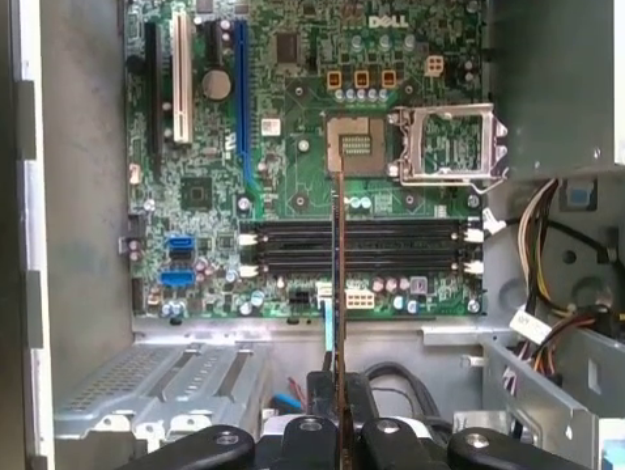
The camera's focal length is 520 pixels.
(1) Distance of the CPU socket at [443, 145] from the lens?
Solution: 14 inches
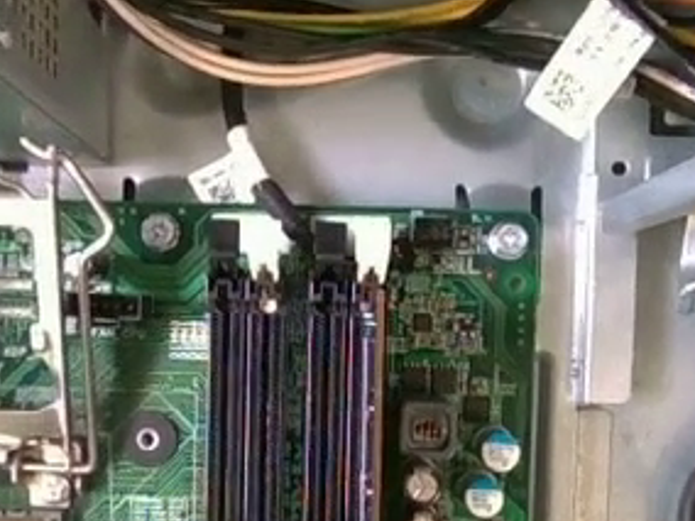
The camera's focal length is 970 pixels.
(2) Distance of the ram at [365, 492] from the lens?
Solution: 7 inches
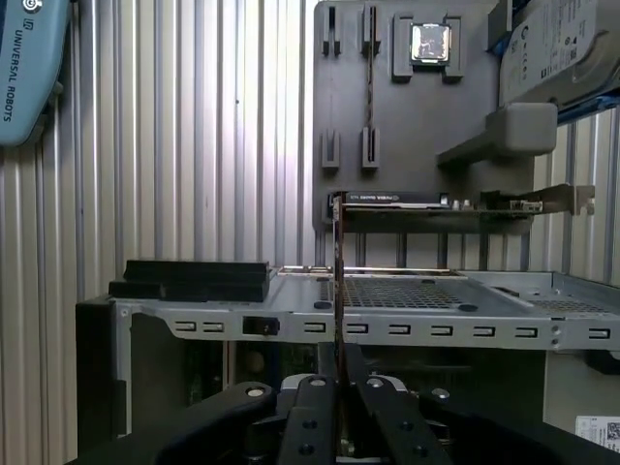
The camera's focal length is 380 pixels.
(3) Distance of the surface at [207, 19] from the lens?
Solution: 14 inches
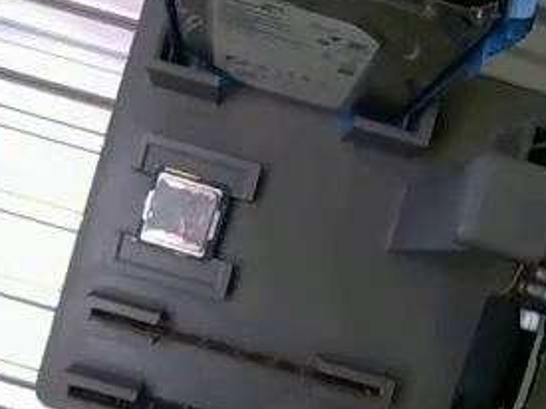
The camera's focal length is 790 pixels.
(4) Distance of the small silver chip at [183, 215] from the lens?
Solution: 14 inches
